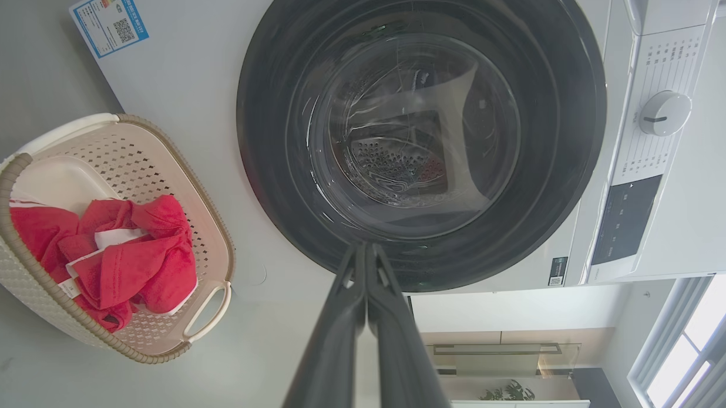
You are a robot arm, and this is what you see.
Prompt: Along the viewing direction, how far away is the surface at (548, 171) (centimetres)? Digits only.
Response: 35.2

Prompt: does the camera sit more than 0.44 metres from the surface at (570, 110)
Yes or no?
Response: No

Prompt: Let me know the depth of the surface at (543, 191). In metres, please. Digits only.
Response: 0.363

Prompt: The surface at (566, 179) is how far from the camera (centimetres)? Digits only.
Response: 34.1

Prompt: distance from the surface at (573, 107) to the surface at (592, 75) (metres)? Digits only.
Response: 0.036

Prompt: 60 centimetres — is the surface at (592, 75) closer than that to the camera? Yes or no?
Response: Yes

